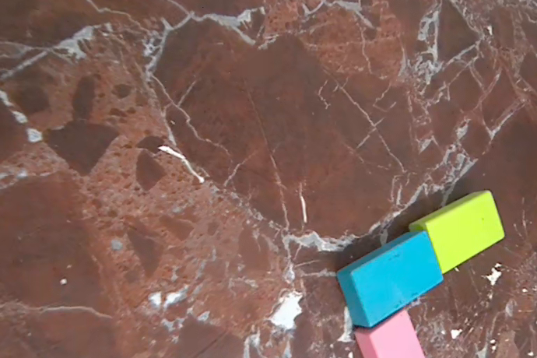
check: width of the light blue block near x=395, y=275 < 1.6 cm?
No

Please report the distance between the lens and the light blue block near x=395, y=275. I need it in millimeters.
290 mm

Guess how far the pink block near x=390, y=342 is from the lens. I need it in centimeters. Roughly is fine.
28 cm

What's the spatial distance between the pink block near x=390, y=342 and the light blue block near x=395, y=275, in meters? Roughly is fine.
0.03 m

